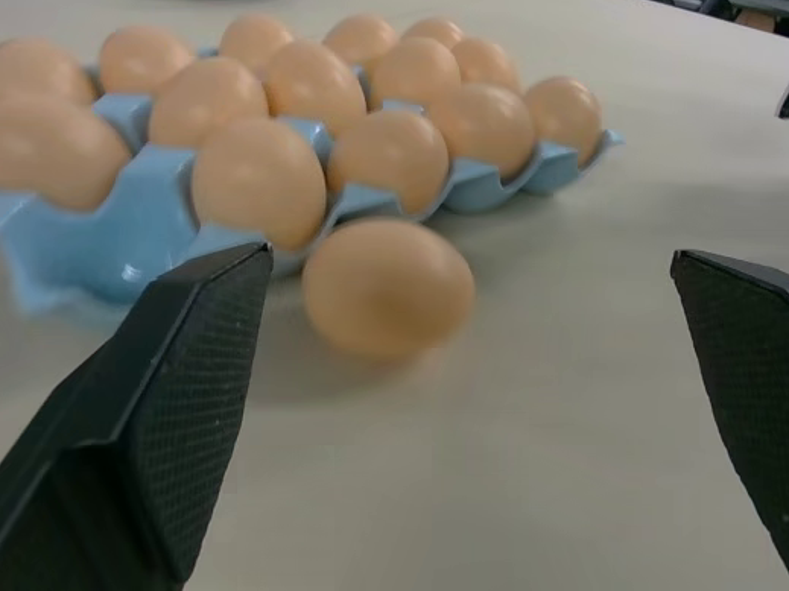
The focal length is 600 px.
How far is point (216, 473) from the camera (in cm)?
7.7
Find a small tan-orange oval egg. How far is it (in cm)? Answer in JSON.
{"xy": [257, 173], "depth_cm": 17.1}
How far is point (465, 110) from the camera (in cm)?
22.2
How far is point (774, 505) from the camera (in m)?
0.073
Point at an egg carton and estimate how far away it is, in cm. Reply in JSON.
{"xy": [85, 265], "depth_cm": 16.9}
